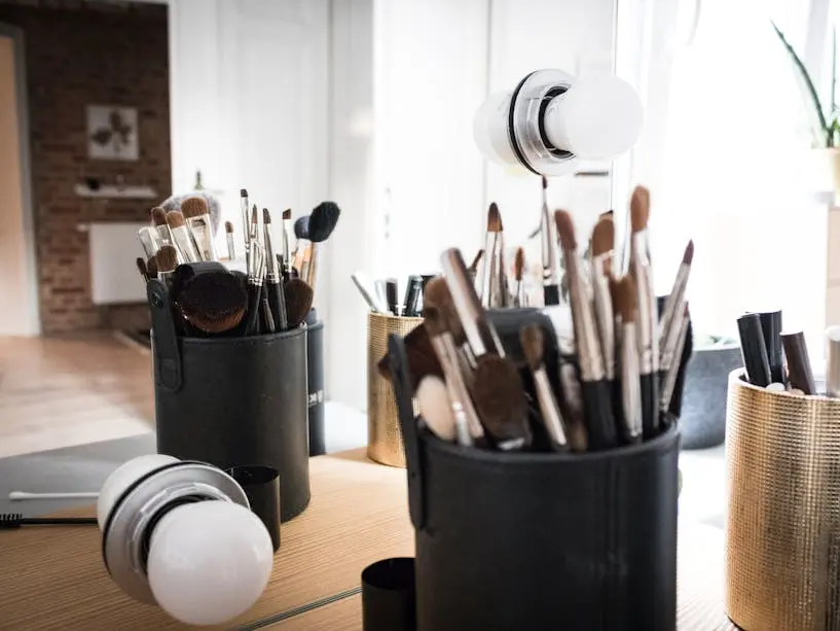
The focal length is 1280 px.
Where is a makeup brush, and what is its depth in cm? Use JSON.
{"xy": [645, 313], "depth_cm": 46.7}
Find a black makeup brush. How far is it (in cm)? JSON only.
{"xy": [587, 344], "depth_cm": 45.3}
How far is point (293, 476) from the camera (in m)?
0.665
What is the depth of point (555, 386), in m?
0.471
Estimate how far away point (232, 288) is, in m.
0.617
